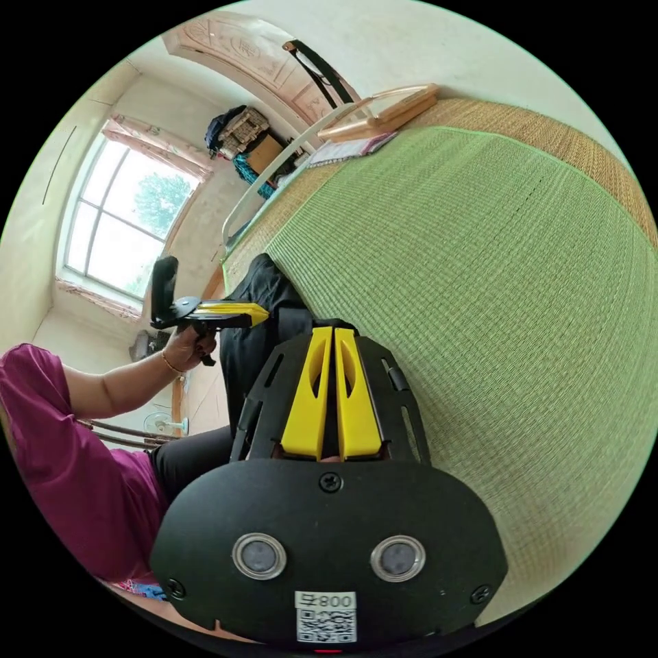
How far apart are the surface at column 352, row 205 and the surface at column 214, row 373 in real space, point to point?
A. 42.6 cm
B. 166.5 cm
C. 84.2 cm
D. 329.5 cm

D.

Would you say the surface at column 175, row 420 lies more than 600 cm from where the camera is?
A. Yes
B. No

B.

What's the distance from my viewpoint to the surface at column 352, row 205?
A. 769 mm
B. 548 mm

B.

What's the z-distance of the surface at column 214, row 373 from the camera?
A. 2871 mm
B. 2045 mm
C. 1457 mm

A.

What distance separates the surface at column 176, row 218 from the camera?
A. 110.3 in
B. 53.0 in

A.

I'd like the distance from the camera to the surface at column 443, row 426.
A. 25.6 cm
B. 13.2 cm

A.

